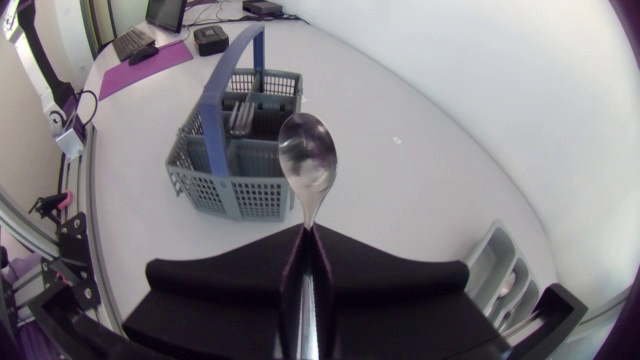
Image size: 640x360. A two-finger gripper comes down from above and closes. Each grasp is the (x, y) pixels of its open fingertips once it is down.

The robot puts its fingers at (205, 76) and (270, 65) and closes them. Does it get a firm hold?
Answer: Yes

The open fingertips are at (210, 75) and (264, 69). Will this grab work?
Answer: Yes

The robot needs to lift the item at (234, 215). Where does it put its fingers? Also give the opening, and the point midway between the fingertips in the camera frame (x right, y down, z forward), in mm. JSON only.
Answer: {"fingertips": [[198, 97], [256, 85]], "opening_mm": 60, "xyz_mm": [-82, -77, 205]}

